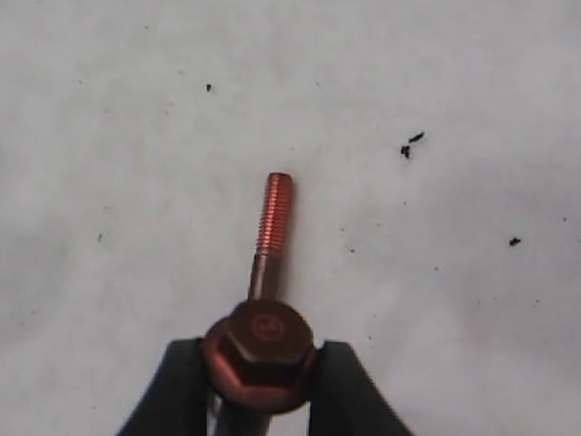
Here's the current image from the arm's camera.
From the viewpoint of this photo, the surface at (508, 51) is 8.8 inches away.
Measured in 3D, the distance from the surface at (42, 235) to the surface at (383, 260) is 4.9 inches.
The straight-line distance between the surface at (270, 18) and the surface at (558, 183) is 4.4 inches.
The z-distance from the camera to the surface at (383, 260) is 8.8 inches.
